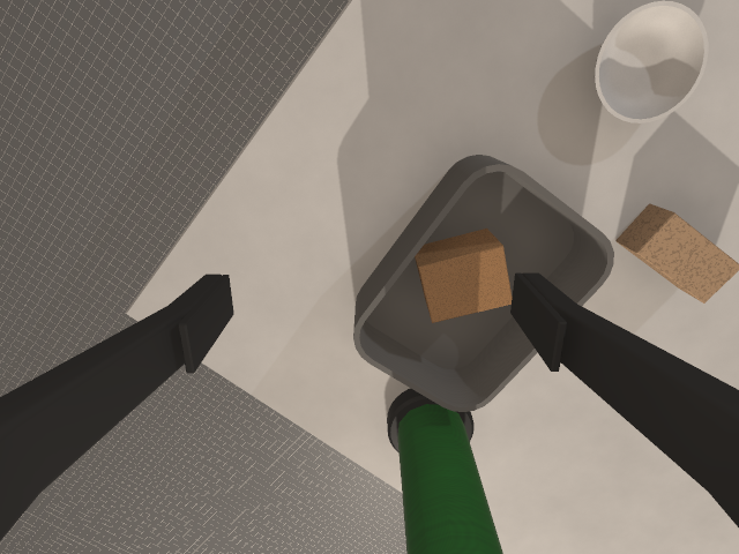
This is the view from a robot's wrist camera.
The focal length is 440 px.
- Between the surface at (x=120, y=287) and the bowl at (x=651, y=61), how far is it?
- 113.7 centimeters
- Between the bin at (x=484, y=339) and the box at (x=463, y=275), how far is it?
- 11.0 centimeters
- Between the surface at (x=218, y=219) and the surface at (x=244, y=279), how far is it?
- 6.0 centimeters
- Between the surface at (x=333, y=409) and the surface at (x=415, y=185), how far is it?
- 25.0 centimeters
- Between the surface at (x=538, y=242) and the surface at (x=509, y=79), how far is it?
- 14.2 centimeters
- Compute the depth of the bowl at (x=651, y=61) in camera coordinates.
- 34.2 centimeters
